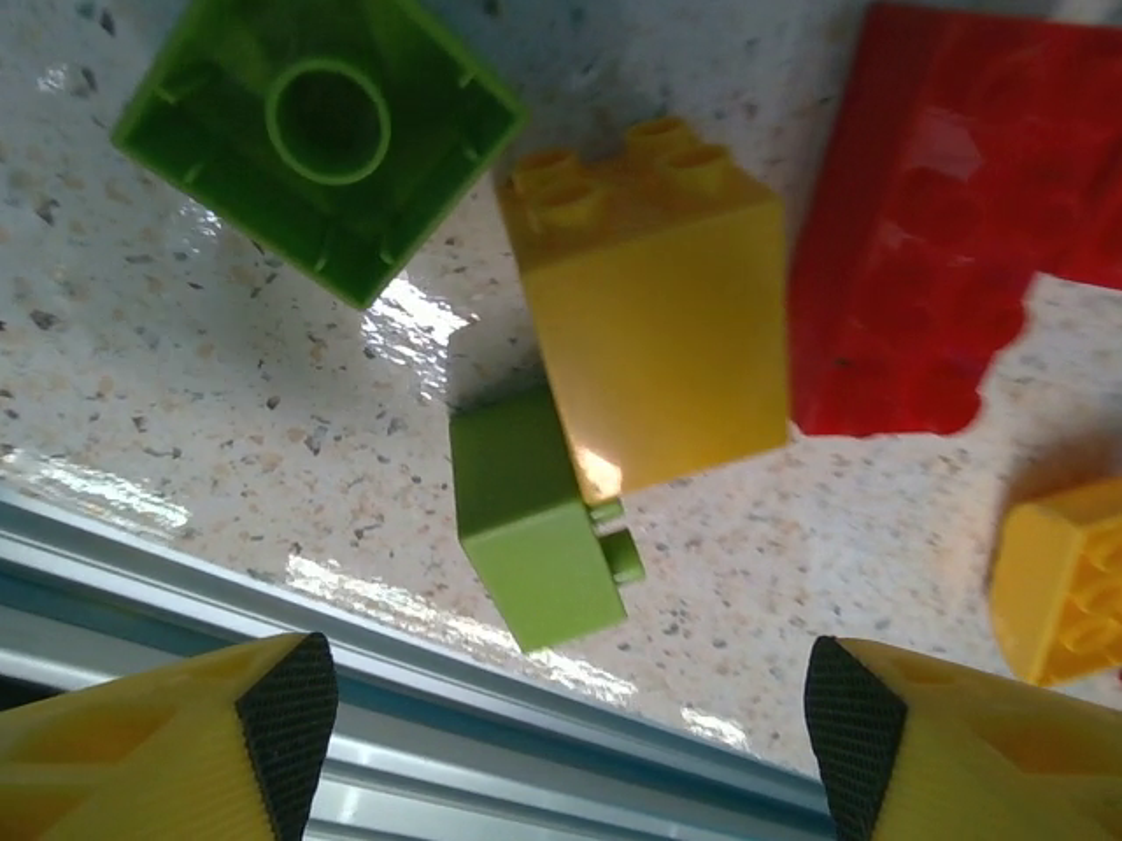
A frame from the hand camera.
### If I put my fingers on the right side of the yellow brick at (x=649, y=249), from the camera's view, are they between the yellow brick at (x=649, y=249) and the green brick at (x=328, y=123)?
no

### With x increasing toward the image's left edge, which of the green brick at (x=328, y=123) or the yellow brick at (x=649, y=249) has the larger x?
the green brick

